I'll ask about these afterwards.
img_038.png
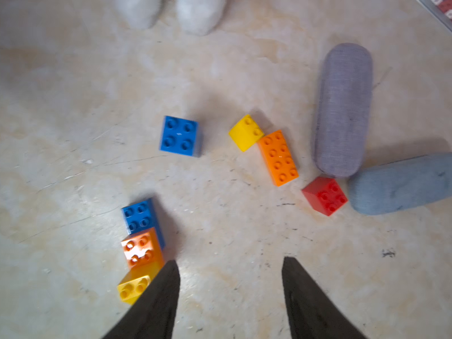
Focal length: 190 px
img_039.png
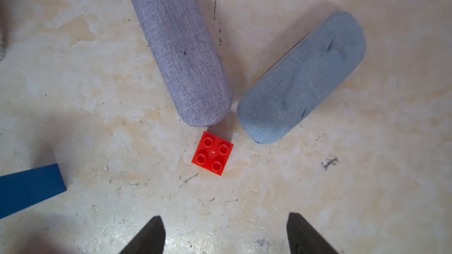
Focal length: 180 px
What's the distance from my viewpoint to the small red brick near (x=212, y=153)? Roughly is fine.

approximately 7 in

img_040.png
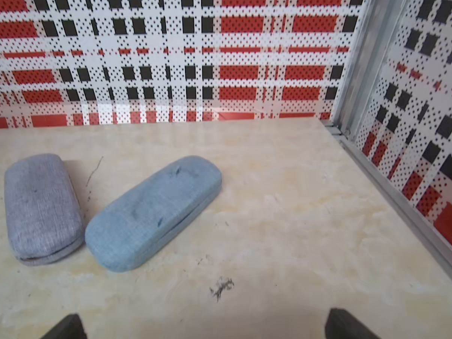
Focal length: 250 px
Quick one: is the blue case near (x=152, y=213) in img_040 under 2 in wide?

no

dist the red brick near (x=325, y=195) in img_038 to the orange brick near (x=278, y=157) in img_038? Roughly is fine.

approximately 3 in

